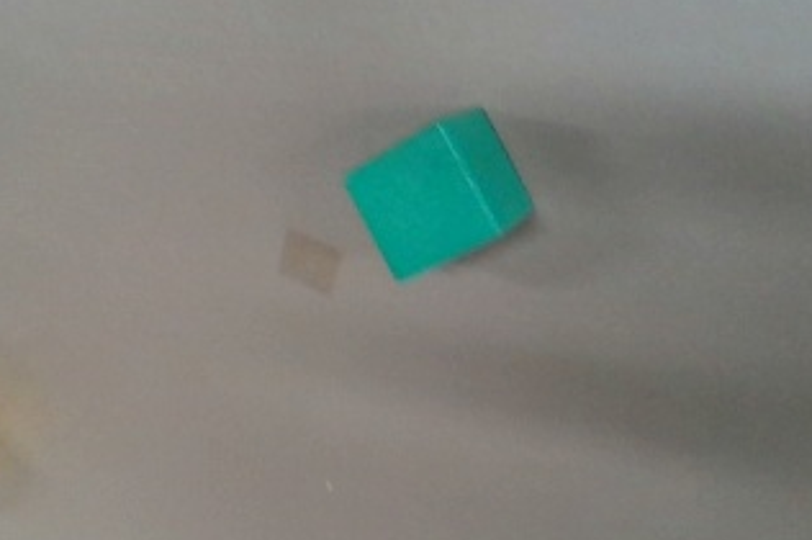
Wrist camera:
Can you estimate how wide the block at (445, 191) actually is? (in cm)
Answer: Somewhere near 6.5 cm.
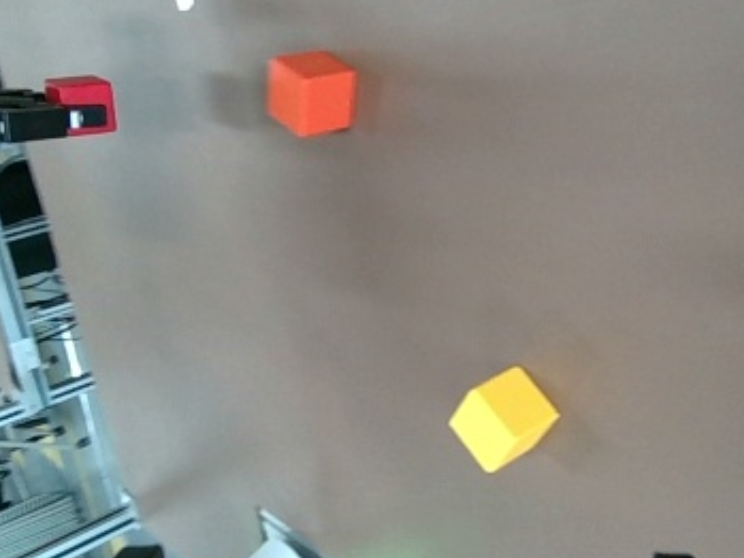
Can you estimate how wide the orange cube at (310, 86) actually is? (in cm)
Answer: Somewhere near 7.0 cm.
